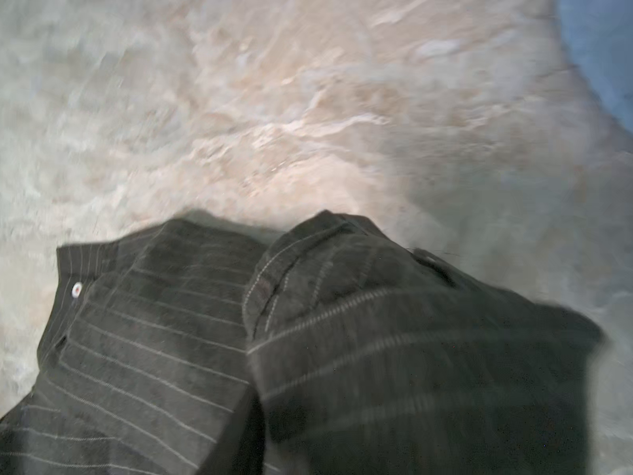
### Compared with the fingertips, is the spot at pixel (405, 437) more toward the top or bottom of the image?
bottom

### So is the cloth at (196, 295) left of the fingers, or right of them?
left

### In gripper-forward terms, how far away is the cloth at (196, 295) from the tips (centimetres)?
8.2 centimetres

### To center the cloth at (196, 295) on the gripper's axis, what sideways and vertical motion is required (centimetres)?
left: 7.0 centimetres, down: 2.9 centimetres

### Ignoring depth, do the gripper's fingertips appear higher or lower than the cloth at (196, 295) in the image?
lower

